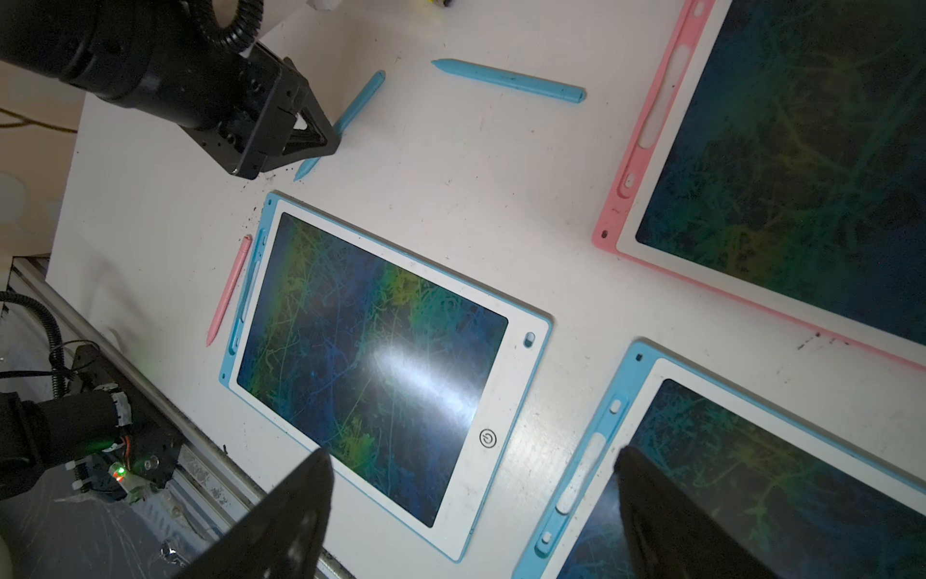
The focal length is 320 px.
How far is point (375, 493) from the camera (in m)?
0.272
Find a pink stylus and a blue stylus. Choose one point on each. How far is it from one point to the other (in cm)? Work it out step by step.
Pink stylus: pixel (246, 242), depth: about 32.2 cm
Blue stylus: pixel (509, 79), depth: about 23.6 cm
Difference in the image plane: about 27.0 cm
Depth difference = 32.2 - 23.6 = 8.6 cm
Total distance = sqrt(difference in the image plane^2 + depth difference^2) = sqrt(27.0^2 + 8.6^2) = 28.3 cm
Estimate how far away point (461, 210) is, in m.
0.247
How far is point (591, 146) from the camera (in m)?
0.218
